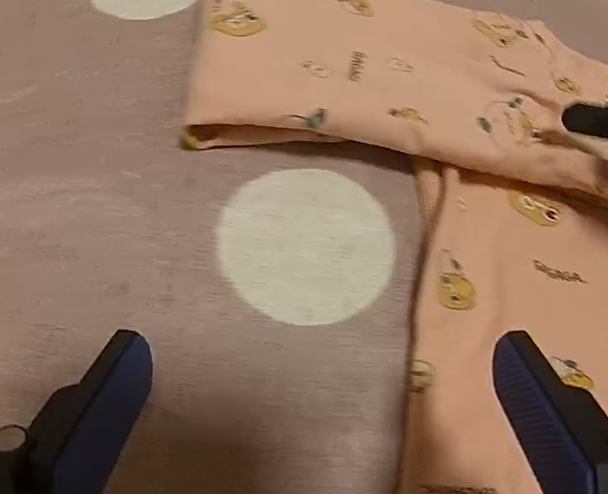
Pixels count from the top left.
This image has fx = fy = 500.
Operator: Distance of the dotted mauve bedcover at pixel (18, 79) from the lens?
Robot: 20.0 centimeters.
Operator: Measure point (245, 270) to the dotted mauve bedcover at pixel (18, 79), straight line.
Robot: 14.5 centimeters.
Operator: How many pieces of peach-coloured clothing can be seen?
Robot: Just one
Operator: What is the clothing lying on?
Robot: It's lying on a mauve fabric surface with big pale dots.
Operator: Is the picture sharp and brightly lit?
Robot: No, it's rather soft and blurry, with fairly dim lighting.
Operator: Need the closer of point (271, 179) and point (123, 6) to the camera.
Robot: Point (271, 179).
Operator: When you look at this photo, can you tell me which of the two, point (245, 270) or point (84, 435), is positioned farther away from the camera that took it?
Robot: Point (245, 270).
